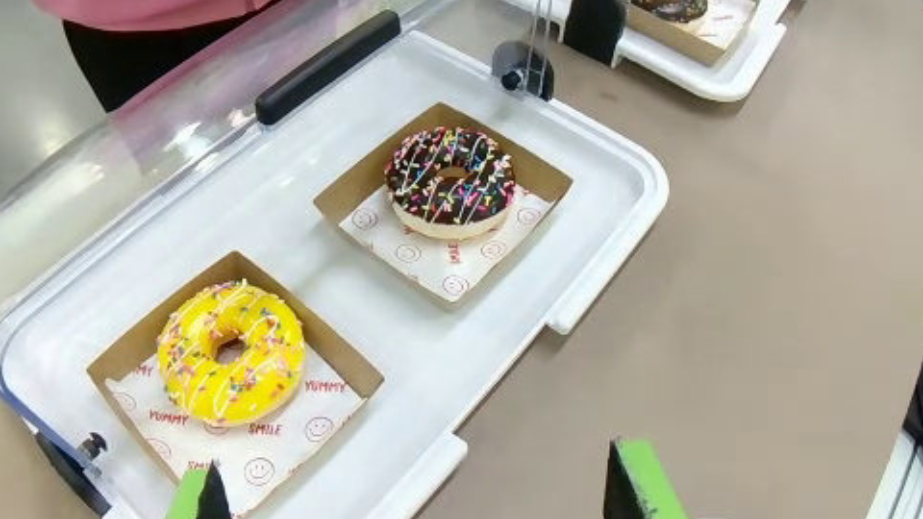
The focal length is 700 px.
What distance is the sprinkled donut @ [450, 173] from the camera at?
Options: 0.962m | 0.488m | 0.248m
0.488m
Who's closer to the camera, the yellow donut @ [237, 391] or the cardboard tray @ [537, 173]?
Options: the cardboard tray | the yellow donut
the yellow donut
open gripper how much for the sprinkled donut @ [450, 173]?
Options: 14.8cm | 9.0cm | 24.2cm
9.0cm
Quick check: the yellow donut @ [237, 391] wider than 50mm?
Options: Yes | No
Yes
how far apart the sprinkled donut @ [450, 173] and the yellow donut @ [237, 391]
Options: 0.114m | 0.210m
0.210m
